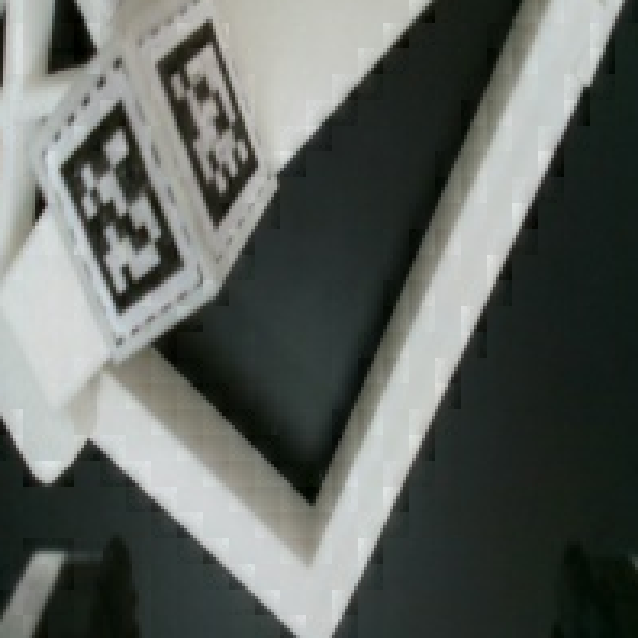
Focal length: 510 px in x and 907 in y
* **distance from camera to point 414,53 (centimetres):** 21.1
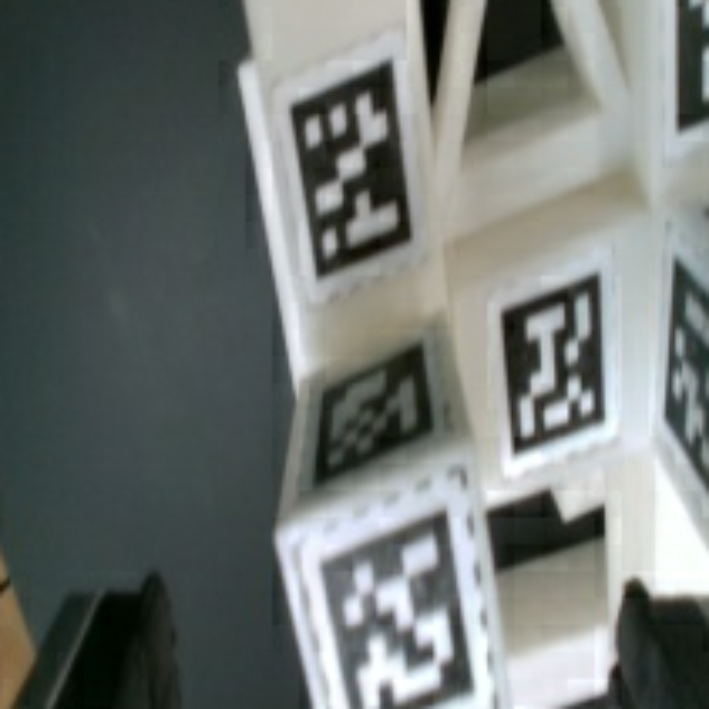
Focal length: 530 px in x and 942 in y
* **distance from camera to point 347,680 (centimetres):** 8.6
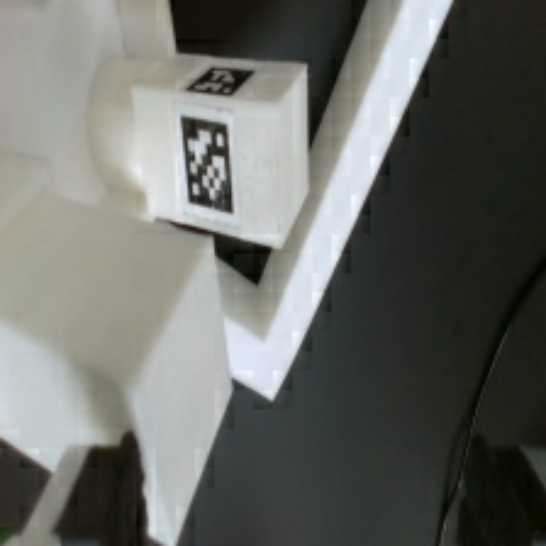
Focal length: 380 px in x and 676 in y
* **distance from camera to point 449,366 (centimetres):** 29.1
